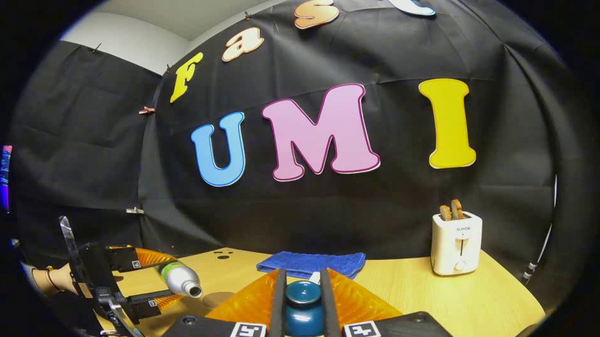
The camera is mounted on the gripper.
### What's the range from the camera to the point at (302, 300)?
A: 20 mm
B: 91 mm
C: 42 mm
D: 9 mm
B

### The lid at (303, 310) — depth?
A: 86 mm
B: 230 mm
C: 140 mm
D: 53 mm
A

### Which one is more distant from the lens: the point at (440, 183) or the point at (277, 36)?
A: the point at (440, 183)
B: the point at (277, 36)
B

